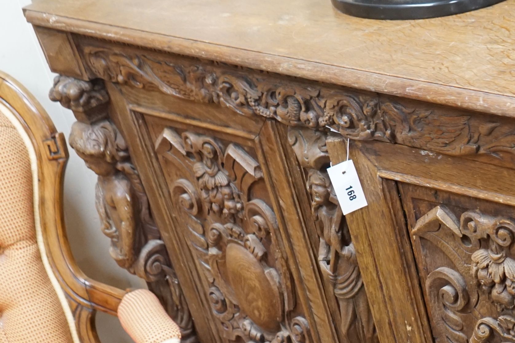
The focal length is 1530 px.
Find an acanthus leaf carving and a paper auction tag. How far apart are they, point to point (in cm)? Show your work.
Acanthus leaf carving: pixel (361, 113), depth ≈ 213.0 cm
Paper auction tag: pixel (347, 187), depth ≈ 222.7 cm
Offset in the image plane ≈ 9.6 cm
Depth offset = 222.7 - 213.0 = 9.7 cm
Distance = sqrt(offset in the image plane^2 + depth offset^2) = sqrt(9.6^2 + 9.7^2) = 13.6 cm
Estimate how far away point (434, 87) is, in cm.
198.1
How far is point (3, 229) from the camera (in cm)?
276.6
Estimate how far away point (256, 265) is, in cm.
258.9
